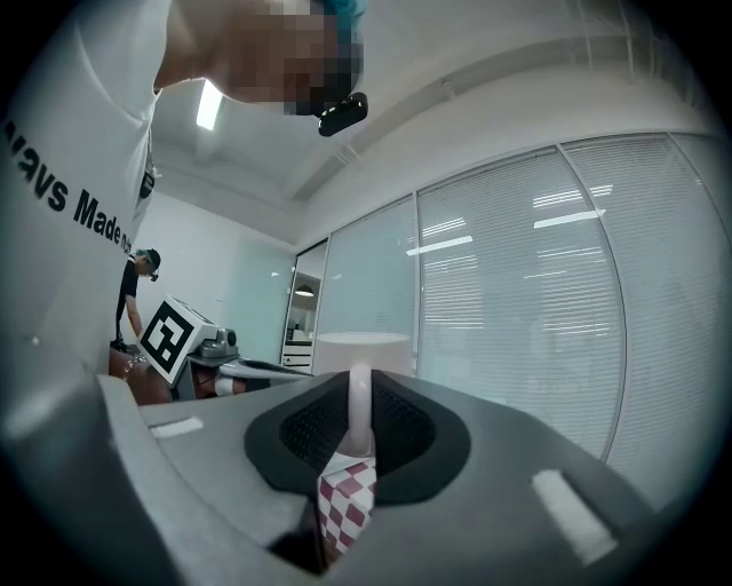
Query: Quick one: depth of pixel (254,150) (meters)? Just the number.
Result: 2.16
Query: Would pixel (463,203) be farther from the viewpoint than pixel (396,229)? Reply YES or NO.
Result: NO
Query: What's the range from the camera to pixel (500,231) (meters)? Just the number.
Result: 0.91
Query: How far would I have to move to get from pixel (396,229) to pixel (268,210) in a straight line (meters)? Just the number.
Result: 2.62
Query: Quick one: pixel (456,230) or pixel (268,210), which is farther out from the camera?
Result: pixel (268,210)
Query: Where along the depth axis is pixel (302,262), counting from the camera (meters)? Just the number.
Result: 2.75
